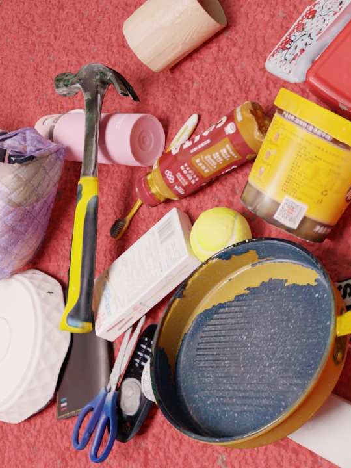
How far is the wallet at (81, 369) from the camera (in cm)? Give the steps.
Opposite edges: (93, 330), (71, 416)
True span parallel to the image plane ≈ 11.2 cm
Span in the image = sqrt((93 - 71)^2 + (416 - 330)^2) = 89 px
Focal length ≈ 600 px
Distance from the camera = focal length * true span / span in the image = 600 * 11.2 / 89 = 75.5 cm
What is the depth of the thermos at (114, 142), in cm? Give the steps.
Opposite edges: (35, 128), (165, 136)
True span parallel to the image plane ≈ 17.5 cm
Span in the image = sqrt((165 - 35)^2 + (136 - 128)^2) = 130 px
Distance from the camera = focal length * true span / span in the image = 600 * 17.5 / 130 = 80.8 cm
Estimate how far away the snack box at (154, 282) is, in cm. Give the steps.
Opposite edges: (95, 315), (191, 228)
True span parallel to the image plane ≈ 15.3 cm
Span in the image = sqrt((191 - 95)^2 + (315 - 228)^2) = 130 px
Distance from the camera = focal length * true span / span in the image = 600 * 15.3 / 130 = 70.6 cm
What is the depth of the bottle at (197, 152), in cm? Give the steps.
Opposite edges: (140, 200), (270, 118)
True span parallel to the image plane ≈ 17.6 cm
Span in the image = sqrt((270 - 140)^2 + (200 - 118)^2) = 154 px
Distance from the camera = focal length * true span / span in the image = 600 * 17.6 / 154 = 68.6 cm
